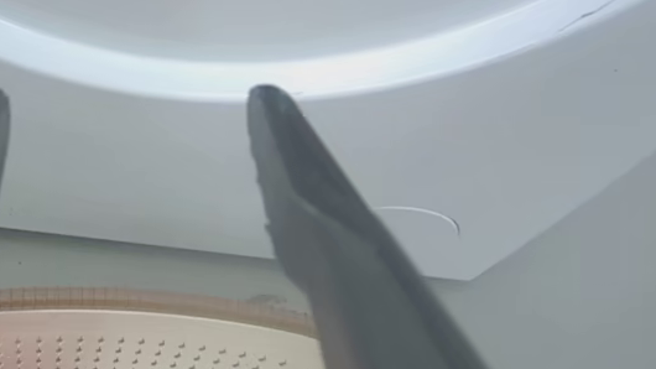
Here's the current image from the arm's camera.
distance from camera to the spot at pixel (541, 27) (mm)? The spot at pixel (541, 27) sits about 329 millimeters away.
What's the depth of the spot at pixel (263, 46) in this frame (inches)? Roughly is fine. I'd estimate 13 inches.
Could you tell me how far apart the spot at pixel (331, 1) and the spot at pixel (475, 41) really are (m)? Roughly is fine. Looks like 0.08 meters.
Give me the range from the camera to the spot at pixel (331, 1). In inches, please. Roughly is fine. About 12 inches.
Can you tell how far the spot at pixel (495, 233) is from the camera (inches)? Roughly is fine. Approximately 20 inches.
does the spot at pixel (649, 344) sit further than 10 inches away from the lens Yes.
